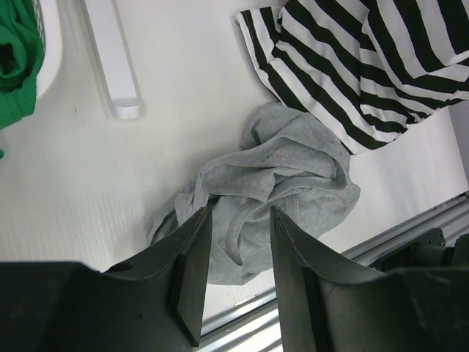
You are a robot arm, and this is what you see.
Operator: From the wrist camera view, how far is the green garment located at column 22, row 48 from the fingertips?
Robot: 8.7 inches
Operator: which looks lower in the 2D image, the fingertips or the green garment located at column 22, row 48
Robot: the fingertips
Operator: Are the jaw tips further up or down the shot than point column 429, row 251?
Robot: up
